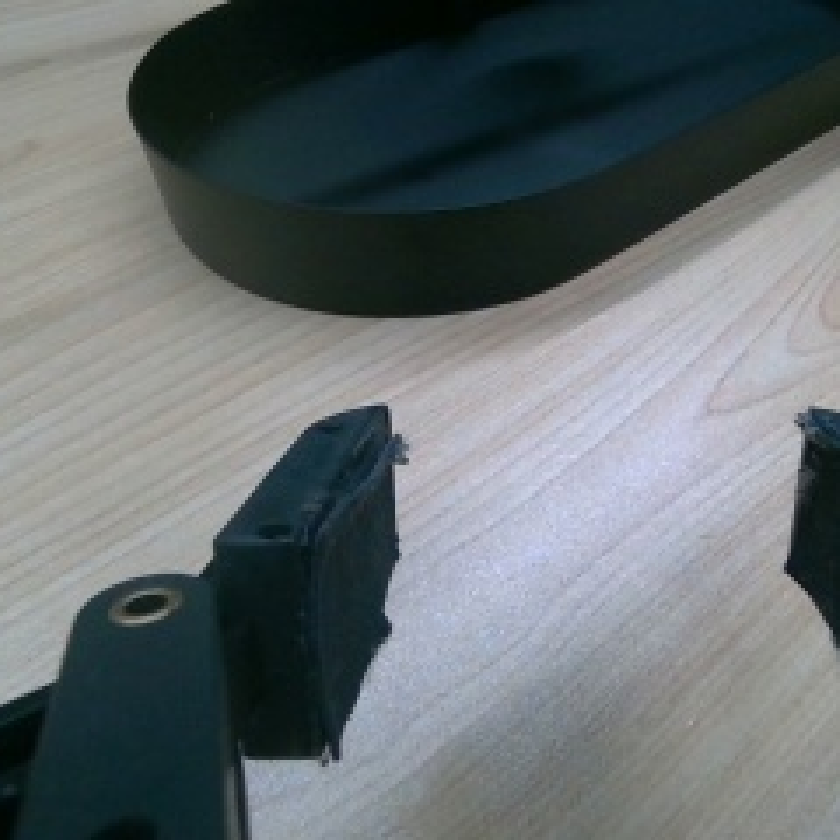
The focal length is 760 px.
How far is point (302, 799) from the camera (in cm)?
11.6
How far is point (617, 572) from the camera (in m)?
0.144
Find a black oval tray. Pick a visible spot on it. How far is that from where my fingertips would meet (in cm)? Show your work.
Where the fingertips would meet: at (594, 463), depth ≈ 11.2 cm
Black oval tray: at (418, 152), depth ≈ 24.1 cm
Forward = object depth - fingertip depth = 24.1 - 11.2 = 12.9 cm
Right of the fingertips ≈ -4.4 cm
Down from the fingertips ≈ -9.1 cm
Distance = √(forward² + right² + down²) = √(12.9² + (-4.4)² + (-9.1)²) = 16.4 cm
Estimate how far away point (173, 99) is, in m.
0.225
